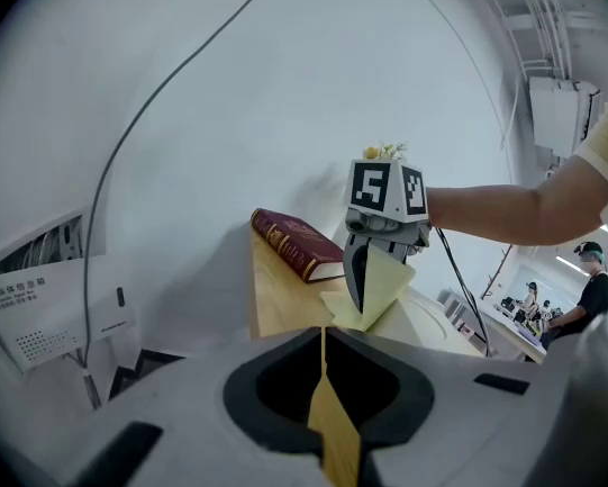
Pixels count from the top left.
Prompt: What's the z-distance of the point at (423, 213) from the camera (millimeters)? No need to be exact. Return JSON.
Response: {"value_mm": 169}

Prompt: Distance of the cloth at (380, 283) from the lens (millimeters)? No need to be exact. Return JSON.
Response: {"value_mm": 194}

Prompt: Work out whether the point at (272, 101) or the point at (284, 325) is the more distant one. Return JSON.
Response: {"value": "point at (272, 101)"}

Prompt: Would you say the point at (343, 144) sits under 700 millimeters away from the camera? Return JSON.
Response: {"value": true}

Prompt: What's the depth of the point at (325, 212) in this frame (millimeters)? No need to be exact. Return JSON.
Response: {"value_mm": 537}

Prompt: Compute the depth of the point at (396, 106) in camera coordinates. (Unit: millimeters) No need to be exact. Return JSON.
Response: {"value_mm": 453}

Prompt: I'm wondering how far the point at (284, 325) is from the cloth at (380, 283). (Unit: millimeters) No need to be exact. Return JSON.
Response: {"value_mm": 125}

